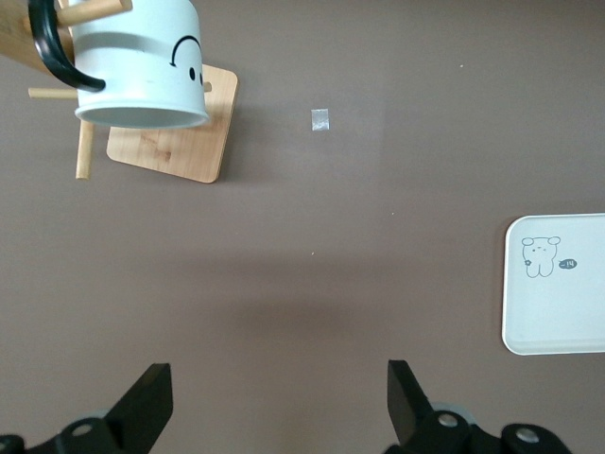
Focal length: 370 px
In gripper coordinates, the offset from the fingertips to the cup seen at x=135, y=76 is 0.103 meters to the left, 0.158 meters up and 0.091 meters forward.
